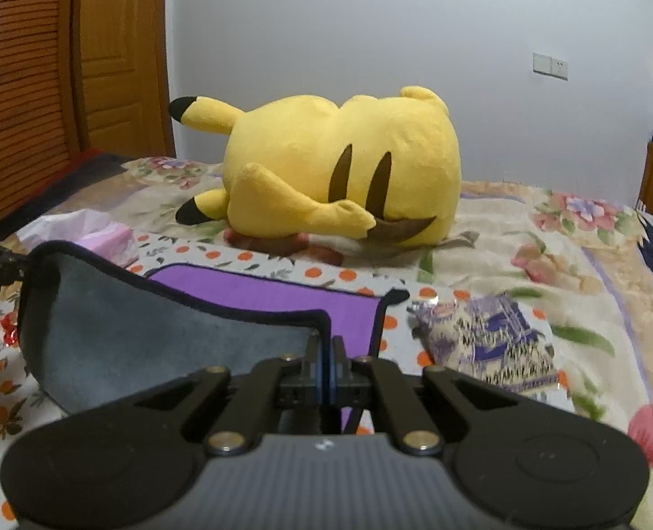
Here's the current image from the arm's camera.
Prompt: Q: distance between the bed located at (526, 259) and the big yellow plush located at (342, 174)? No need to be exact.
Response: I get 0.31m.

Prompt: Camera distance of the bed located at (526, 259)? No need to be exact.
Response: Somewhere near 0.45m.

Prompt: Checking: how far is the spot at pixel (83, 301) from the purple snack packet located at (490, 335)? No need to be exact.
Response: Best guess: 0.32m.

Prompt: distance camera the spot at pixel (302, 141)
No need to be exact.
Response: About 0.45m from the camera.

